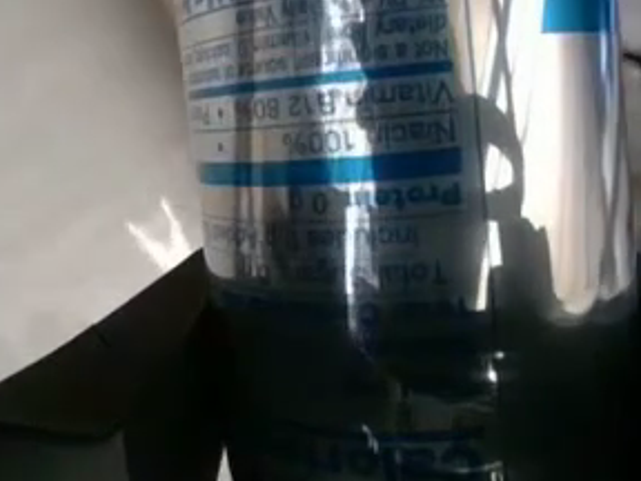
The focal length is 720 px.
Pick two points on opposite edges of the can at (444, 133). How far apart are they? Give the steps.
Real span ≈ 5.0 cm
Edge pixels: (195, 150), (621, 122)
Apparent span = √((621 − 195)² + (150 − 122)²) = 427 px
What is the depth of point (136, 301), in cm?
8.2
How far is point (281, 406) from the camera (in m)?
0.080
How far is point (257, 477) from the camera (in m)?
0.082
